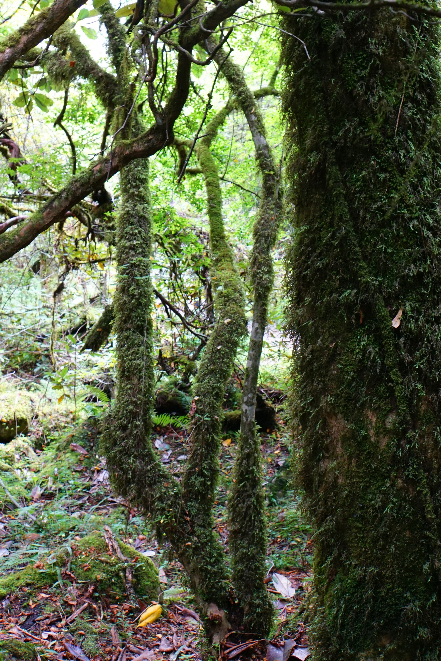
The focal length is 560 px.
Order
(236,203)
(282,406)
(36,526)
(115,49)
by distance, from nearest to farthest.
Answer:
(115,49), (36,526), (282,406), (236,203)

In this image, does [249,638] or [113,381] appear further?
[113,381]

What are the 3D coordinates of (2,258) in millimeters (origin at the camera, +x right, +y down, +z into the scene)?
(-856, -288, 2230)

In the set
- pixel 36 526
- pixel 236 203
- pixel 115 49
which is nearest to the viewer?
pixel 115 49

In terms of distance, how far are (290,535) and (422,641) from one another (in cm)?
336

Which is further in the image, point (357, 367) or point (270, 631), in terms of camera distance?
point (270, 631)

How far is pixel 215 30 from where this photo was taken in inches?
80.8

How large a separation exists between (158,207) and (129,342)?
9.68ft

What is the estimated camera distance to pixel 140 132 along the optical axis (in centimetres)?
323

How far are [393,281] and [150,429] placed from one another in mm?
1884

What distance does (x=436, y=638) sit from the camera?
1.51m

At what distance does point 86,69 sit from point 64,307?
14.4 feet

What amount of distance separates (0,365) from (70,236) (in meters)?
3.36

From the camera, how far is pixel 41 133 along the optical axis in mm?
8402

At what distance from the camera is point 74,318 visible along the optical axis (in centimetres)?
812

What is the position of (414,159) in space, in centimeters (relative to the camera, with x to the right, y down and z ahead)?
(58, -51, 159)

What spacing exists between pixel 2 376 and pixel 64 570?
4.10 meters

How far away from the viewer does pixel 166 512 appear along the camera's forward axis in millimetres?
3020

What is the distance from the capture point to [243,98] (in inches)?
136

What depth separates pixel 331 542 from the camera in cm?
166

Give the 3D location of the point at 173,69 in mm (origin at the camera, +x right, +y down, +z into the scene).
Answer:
(-399, -2227, 4614)

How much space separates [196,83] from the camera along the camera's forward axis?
5353 mm

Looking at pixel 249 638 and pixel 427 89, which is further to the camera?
pixel 249 638
